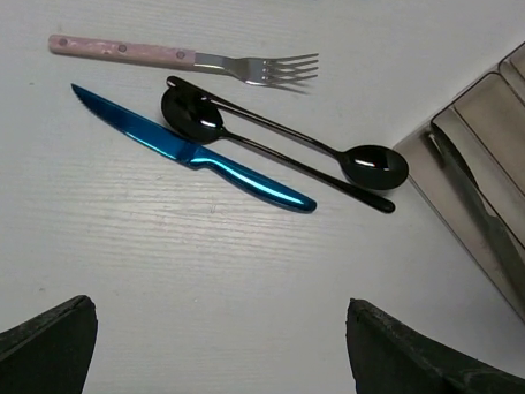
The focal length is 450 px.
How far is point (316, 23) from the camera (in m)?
0.393
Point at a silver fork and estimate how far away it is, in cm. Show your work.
Pixel: (288, 70)
Edge pixels: (53, 52), (315, 71)
Apparent size = sqrt((315 - 53)**2 + (71 - 52)**2) = 263 px
Physical size ~ 21.6 cm
Distance from the camera = focal length * physical size / apparent size = 450 * 21.6 / 263 = 37.0 cm
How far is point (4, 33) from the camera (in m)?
0.353
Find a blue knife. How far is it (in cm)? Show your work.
Pixel: (135, 126)
Edge pixels: (81, 101), (310, 212)
Apparent size = sqrt((310 - 81)**2 + (212 - 101)**2) = 254 px
Physical size ~ 20.2 cm
Distance from the camera = focal length * physical size / apparent size = 450 * 20.2 / 254 = 35.8 cm
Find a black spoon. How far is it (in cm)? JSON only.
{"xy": [373, 166], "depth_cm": 36.7}
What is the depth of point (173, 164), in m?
0.361
